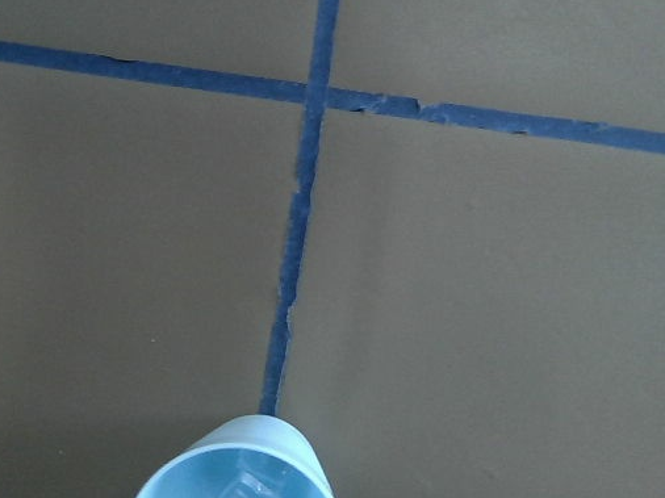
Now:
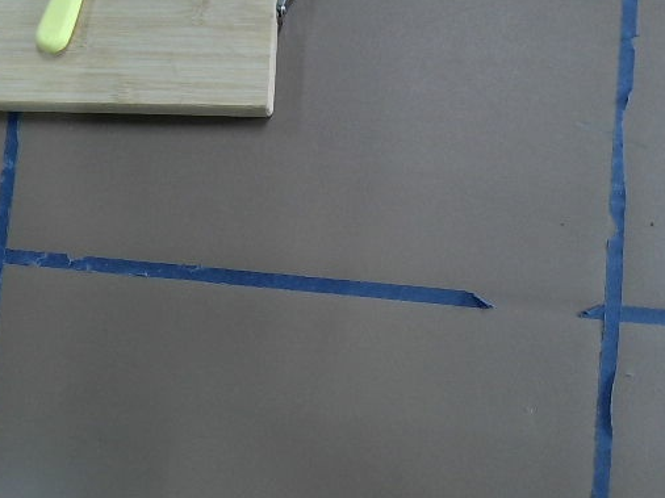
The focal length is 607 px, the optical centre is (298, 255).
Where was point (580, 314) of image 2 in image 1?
out of view
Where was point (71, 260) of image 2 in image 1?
[422, 108]
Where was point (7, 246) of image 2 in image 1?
[329, 83]
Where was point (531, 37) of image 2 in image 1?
out of view
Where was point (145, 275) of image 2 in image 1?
[525, 132]
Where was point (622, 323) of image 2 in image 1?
out of view
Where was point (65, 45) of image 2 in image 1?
out of view
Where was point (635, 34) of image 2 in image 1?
out of view
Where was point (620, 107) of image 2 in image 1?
out of view
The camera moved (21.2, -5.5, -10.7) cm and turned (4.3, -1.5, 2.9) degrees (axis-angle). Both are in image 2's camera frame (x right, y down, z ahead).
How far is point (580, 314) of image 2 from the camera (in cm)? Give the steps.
Same point in image 1: out of view, so can't triangulate
Estimated depth ≈ 37.8 cm
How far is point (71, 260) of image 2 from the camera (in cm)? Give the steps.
Same point in image 1: (422, 108)
Lens distortion: small
With the camera's turn undone = (422, 108) rotated by (-4.3, 1.5, -2.9) degrees = (430, 148)
Parallax in x = 430 - 71 = 359 px
Pixels from centre = 430 - 298 = 132 px
Depth = (focal length · move right - pixels from centre · move ahead) / parallax = (607 · 21.2 - 132 · (-10.7)) / 359 = (12868.4 - (-1412.4)) / 359 = 14280.8 / 359 = 39.8 cm
